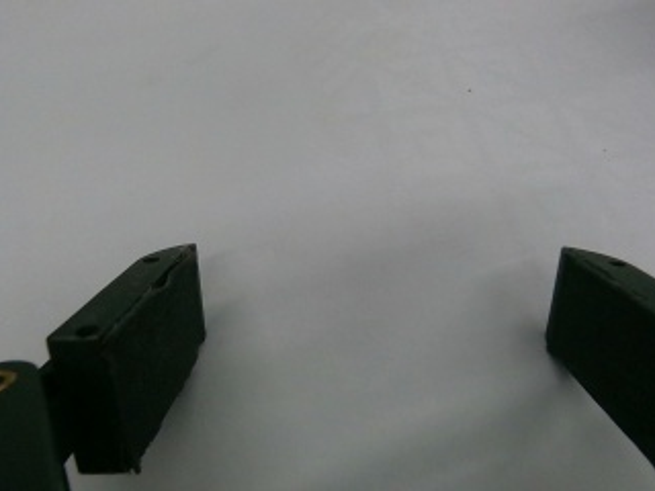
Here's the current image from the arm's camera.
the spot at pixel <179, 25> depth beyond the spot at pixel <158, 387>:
9 centimeters
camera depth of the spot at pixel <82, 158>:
13 centimeters
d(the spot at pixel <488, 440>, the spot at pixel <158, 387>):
7 centimeters
